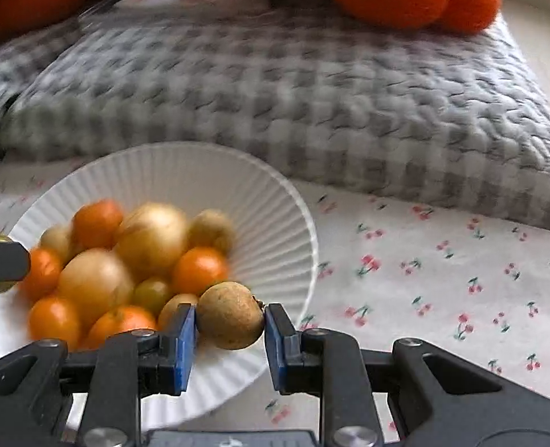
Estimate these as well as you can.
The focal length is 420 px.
measured depth of point (239, 166) (cm): 28.7
which nearer point (260, 253) vs point (390, 135): point (260, 253)
less depth (point (284, 190) vs point (449, 372)): point (449, 372)
d(point (284, 190), point (249, 16)) (cm): 23.8
point (164, 247) depth estimate (cm): 24.3
camera range to point (249, 16) (cm): 40.2
true distance point (449, 372) to point (390, 135) (cm): 24.4
